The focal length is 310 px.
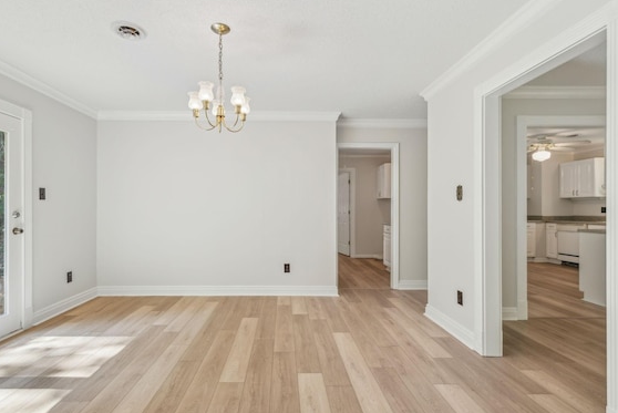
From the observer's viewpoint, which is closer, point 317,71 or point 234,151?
point 317,71

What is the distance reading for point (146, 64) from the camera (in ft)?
8.79

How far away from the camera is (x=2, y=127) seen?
2.62 meters

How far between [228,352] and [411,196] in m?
3.35

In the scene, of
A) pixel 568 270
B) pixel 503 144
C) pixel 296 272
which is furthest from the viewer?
pixel 568 270

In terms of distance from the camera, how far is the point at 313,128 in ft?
13.7

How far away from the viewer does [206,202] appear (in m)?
4.10

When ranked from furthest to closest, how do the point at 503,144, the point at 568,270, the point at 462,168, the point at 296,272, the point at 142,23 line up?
the point at 568,270 → the point at 296,272 → the point at 503,144 → the point at 462,168 → the point at 142,23

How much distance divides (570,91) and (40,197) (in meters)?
5.56

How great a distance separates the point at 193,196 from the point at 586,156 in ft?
27.6

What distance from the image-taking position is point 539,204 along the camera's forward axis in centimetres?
741

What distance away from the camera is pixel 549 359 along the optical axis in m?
2.48

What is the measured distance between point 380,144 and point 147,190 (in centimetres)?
330

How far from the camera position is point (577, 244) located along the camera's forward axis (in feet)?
20.8

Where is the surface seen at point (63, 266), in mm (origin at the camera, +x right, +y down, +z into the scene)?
(-2774, 677, 3356)

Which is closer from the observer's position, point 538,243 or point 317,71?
point 317,71

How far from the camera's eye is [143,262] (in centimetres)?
402

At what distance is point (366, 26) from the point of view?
2182mm

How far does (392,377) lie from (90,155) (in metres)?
4.18

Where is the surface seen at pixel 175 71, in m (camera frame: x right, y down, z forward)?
(-1.23, -1.24, 2.82)

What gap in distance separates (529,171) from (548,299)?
172 inches

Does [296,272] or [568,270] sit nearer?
[296,272]

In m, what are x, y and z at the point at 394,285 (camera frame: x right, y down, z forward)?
(1.23, 1.15, 4.61)
